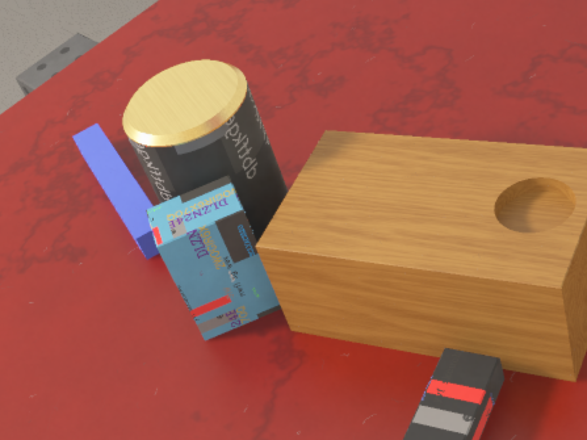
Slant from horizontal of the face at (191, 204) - 0°
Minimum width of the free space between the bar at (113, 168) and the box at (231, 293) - 58 millimeters
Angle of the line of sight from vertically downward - 49°
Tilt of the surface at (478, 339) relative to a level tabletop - 90°
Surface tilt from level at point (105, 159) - 0°
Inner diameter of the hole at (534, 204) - 38 millimeters
